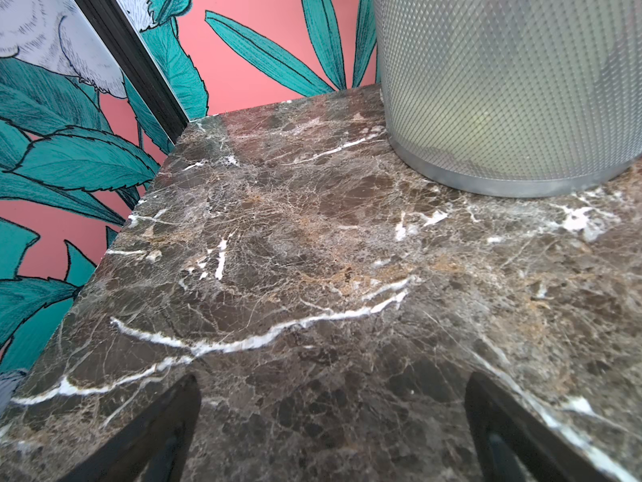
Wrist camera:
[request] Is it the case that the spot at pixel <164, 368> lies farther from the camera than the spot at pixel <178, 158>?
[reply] No
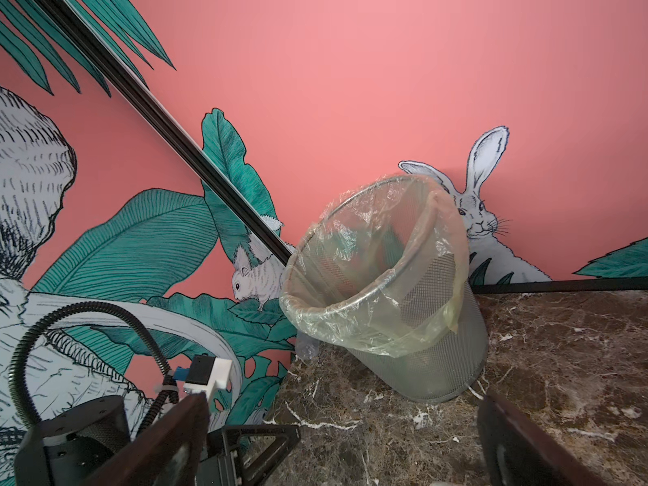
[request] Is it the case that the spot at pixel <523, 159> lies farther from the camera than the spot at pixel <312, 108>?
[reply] No
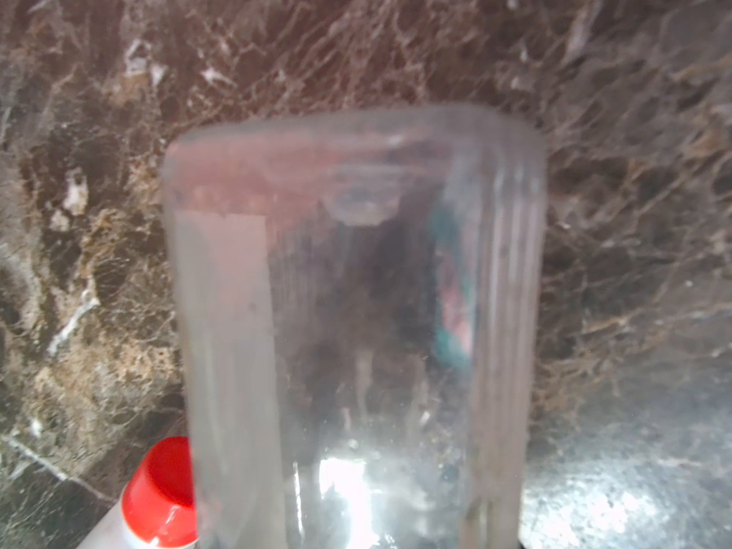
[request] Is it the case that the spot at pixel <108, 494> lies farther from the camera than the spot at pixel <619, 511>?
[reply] Yes
